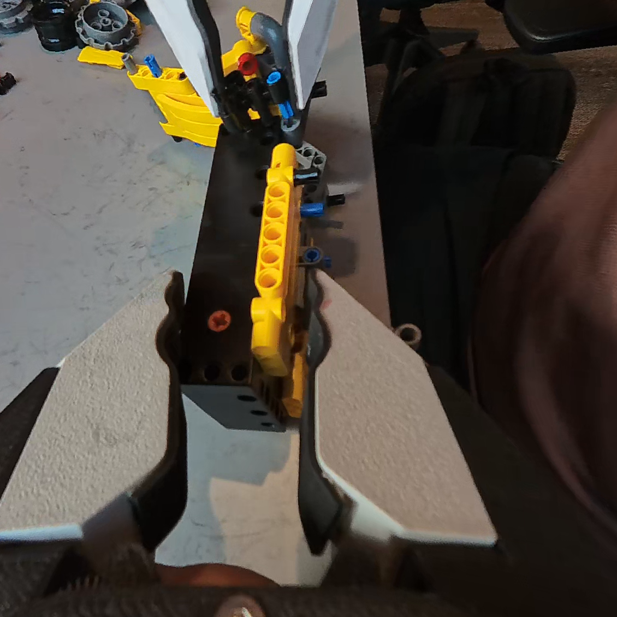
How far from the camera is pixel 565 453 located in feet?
0.728

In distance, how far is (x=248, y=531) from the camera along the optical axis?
0.151 meters

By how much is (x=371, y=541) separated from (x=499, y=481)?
0.077ft

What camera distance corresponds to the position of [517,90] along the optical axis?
2.423 ft

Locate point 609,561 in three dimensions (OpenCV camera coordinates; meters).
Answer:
(0.133, 0.116, 0.221)

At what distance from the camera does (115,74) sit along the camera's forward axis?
0.930 ft

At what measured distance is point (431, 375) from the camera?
9.5 cm

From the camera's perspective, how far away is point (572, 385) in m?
0.215

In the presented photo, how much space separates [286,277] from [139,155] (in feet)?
0.560

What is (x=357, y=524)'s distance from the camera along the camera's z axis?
6.8 cm

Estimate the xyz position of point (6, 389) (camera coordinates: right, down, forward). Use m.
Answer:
(-0.129, 0.034, 0.168)

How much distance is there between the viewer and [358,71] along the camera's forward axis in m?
0.295

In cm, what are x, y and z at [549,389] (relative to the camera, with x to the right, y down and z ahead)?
(11.0, 3.9, 22.8)

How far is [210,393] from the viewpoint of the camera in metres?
0.123

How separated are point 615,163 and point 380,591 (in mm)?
228
